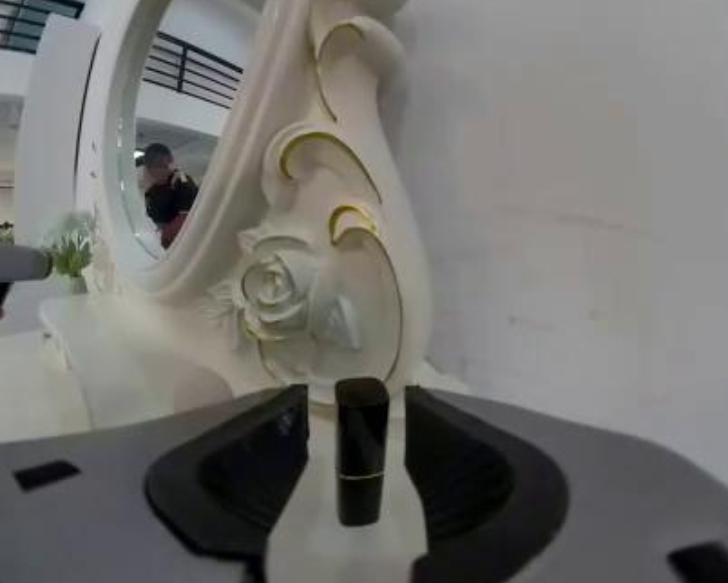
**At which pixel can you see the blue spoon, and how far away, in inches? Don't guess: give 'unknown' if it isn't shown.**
unknown

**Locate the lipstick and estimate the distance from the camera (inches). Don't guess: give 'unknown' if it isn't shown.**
x=361, y=449, 4.0 in

